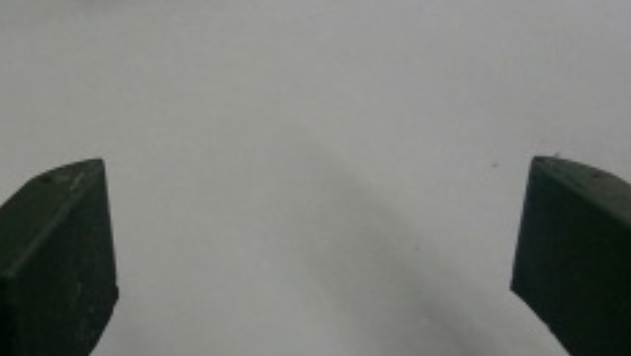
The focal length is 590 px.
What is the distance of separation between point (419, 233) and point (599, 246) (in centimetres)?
7.3

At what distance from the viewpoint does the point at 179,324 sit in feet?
0.513

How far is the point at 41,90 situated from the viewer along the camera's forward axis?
214mm

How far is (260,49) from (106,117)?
0.190 ft

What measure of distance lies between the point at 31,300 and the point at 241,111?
0.412 feet

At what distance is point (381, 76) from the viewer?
0.607ft

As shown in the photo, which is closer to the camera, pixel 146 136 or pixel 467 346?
pixel 467 346

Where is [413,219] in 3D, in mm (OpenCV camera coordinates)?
(26, 11, 159)

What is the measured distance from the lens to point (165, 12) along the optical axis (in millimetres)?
220

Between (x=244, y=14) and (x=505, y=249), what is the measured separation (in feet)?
0.399

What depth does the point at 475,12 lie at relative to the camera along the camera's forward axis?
191 millimetres

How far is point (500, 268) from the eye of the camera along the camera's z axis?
14.8 cm

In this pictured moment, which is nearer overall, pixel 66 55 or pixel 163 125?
pixel 163 125

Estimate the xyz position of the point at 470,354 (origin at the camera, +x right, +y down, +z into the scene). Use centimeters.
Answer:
(3.6, 4.2, 13.8)

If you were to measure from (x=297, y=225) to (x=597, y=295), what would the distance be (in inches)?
3.60

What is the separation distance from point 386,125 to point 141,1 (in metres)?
0.114

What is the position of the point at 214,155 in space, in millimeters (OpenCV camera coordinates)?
(-32, -7, 183)

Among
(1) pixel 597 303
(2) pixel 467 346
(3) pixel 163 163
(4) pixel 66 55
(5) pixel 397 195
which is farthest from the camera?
(4) pixel 66 55

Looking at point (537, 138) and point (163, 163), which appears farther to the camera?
point (163, 163)

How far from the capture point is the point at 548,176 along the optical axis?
0.096 metres

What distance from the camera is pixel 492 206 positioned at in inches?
6.16

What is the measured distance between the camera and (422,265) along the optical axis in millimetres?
152

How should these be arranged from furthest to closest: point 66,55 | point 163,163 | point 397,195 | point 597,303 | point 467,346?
point 66,55 > point 163,163 > point 397,195 > point 467,346 > point 597,303
